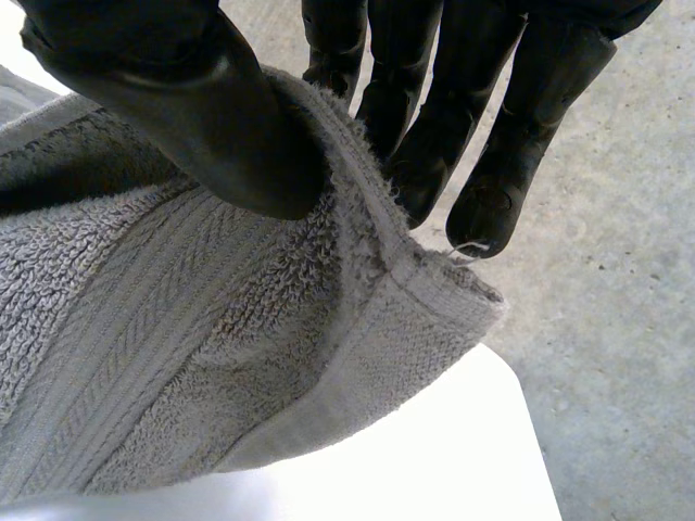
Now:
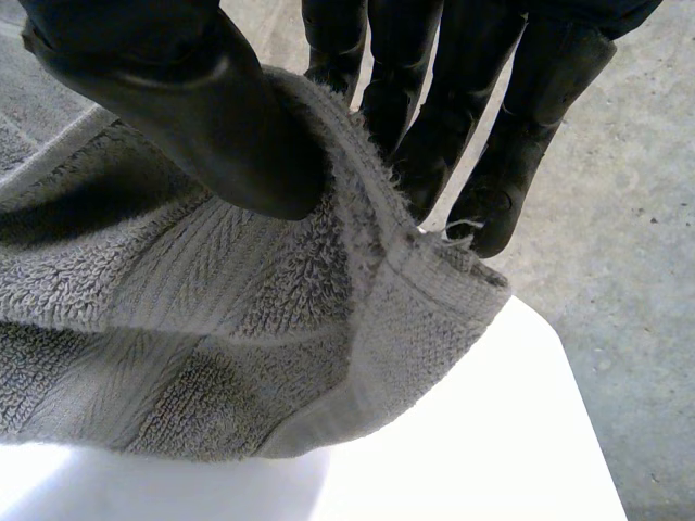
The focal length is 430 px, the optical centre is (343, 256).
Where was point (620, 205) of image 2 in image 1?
[571, 253]
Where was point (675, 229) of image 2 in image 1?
[621, 276]
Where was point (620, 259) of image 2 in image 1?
[573, 304]
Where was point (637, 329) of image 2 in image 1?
[592, 370]
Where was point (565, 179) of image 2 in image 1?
[520, 228]
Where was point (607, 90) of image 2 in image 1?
[554, 147]
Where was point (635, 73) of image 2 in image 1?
[578, 133]
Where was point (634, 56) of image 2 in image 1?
[576, 118]
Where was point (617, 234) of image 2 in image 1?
[569, 280]
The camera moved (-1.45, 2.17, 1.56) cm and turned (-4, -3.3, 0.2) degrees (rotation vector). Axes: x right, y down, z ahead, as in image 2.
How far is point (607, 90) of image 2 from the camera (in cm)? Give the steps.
Same point in image 1: (554, 147)
Lens distortion: small
Corrected for the turn = (554, 147) rotated by (4, 3.3, -0.2) degrees = (590, 110)
Parallax in y = 110 - 90 = 20 px
Pixels from centre = 110 - 256 = -146 px
Depth = (focal length * move down - pixels from centre * move ahead) / parallax = (430 * 2.17 - (-146) * 1.56) / 20 = (933.1 - (-227.76)) / 20 = 1160.86 / 20 = 58.0 cm
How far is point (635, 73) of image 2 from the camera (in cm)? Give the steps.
Same point in image 1: (578, 133)
Lens distortion: small
Corrected for the turn = (578, 133) rotated by (4, 3.3, -0.2) degrees = (617, 94)
Parallax in y = 94 - 73 = 21 px
Pixels from centre = 94 - 256 = -162 px
Depth = (focal length * move down - pixels from centre * move ahead) / parallax = (430 * 2.17 - (-162) * 1.56) / 21 = (933.1 - (-252.72)) / 21 = 1185.82 / 21 = 56.5 cm
